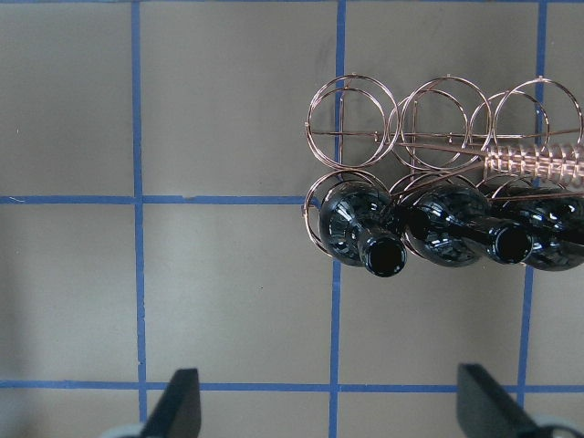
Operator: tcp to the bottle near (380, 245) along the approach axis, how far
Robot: 110 mm
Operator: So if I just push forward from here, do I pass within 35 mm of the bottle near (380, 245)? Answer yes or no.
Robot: No
